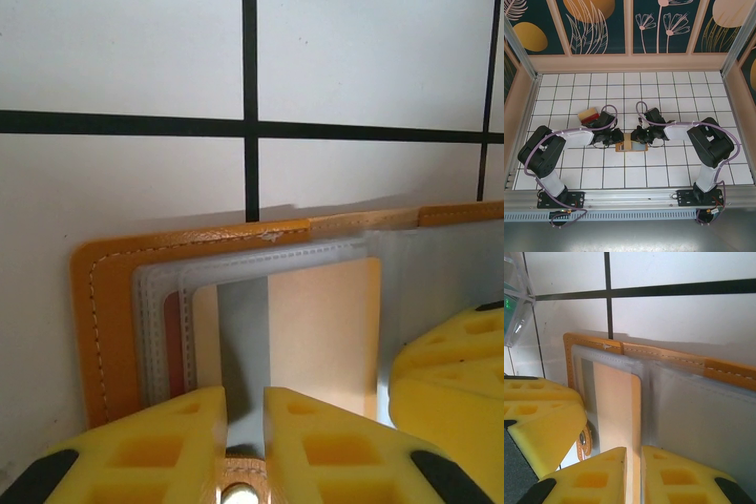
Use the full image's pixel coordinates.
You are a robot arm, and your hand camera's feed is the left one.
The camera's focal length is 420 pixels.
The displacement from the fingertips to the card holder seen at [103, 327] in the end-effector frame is 0.028 m to the left, 0.023 m up and 0.002 m back.
